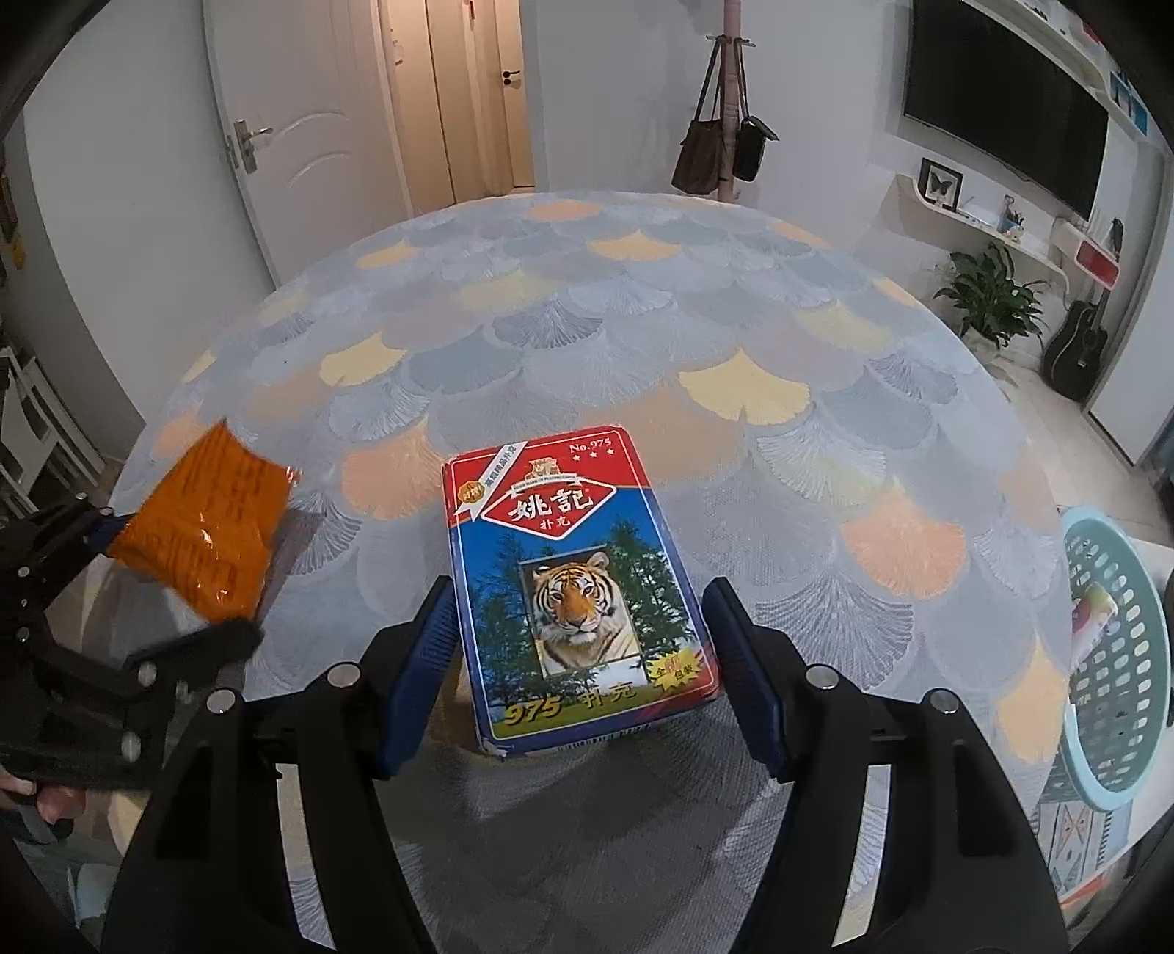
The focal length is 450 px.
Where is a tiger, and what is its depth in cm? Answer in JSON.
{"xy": [580, 610], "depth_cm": 10.1}
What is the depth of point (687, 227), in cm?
28.6
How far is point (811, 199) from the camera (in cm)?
127.4
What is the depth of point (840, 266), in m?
0.25
